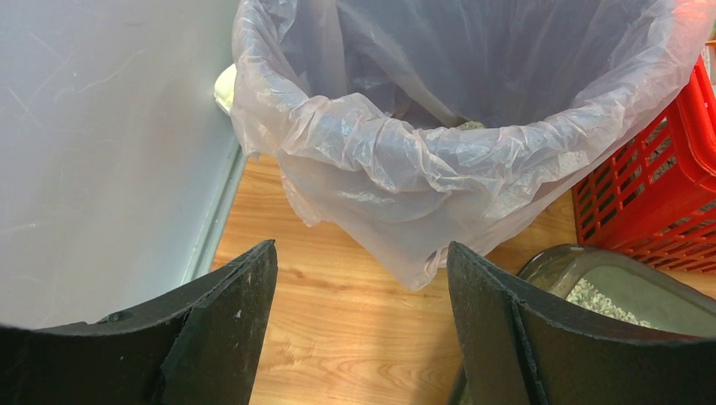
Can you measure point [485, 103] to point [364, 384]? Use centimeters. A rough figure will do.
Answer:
33 centimeters
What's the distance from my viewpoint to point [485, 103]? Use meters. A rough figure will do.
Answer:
0.40 meters
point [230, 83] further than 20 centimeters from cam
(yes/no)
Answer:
Yes
